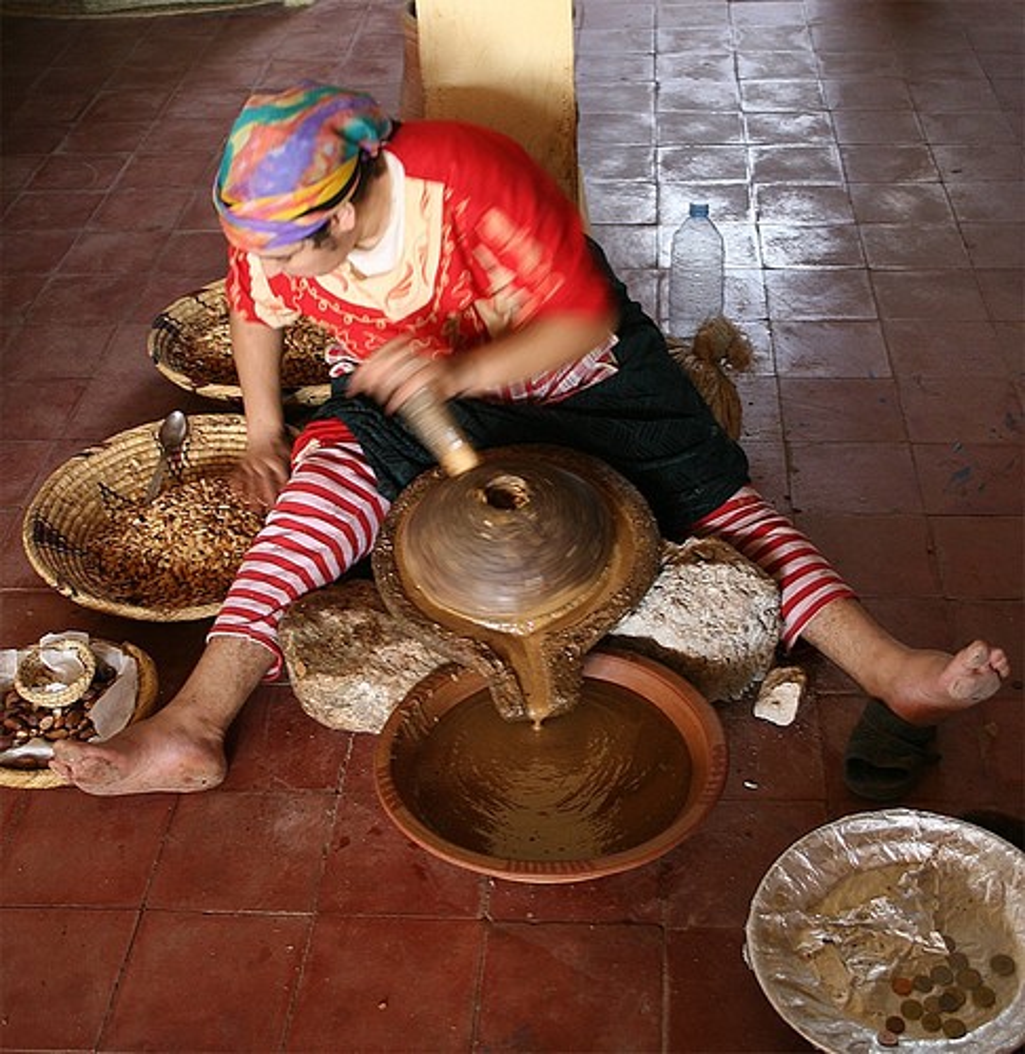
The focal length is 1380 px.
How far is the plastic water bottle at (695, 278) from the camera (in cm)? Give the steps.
Opposite edges: (690, 203), (690, 338)
Physical span ≈ 36.0 cm
Span in the image = 338 − 203 = 135 px
Depth = focal length × physical span ÷ span in the image = 1380 × 36.0 ÷ 135 = 368.0 cm
